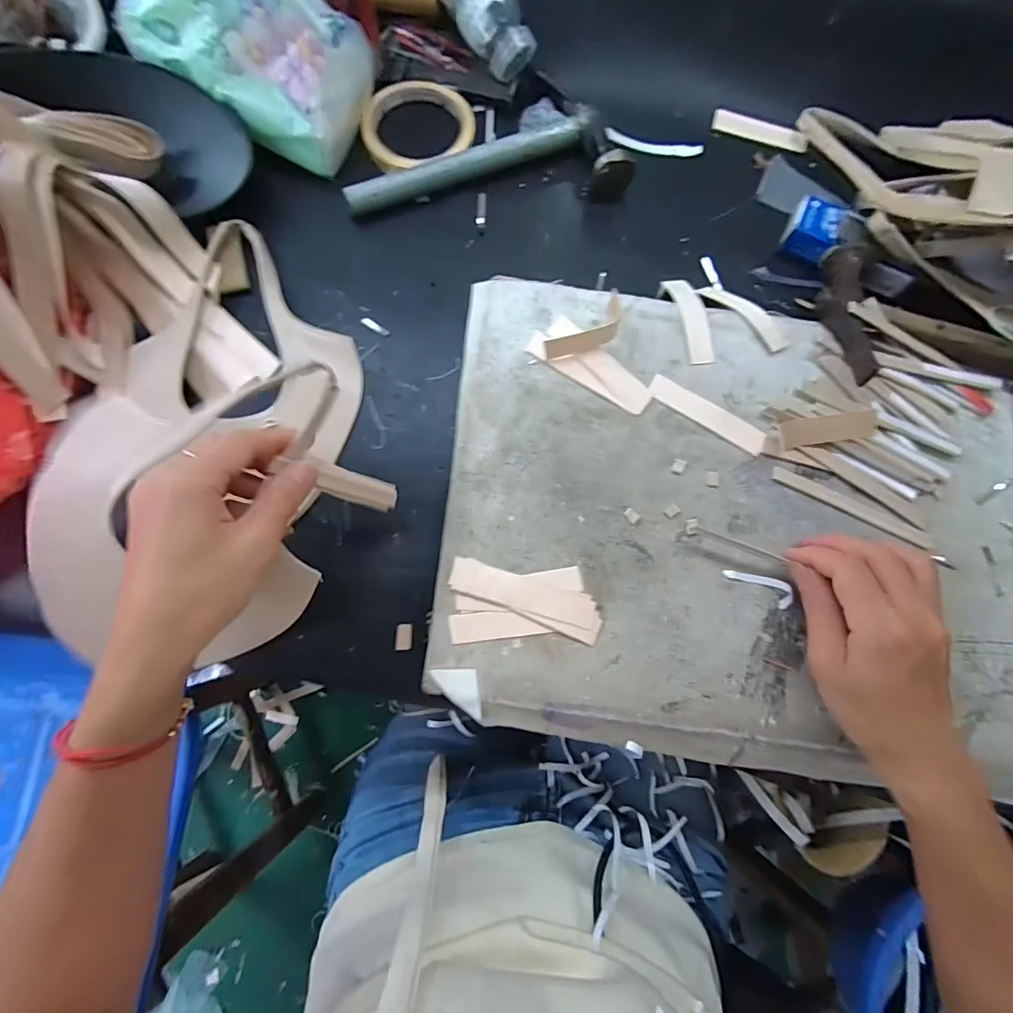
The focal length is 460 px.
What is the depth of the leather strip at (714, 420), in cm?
32.7
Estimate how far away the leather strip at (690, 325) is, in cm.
35.4
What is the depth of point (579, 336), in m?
0.32
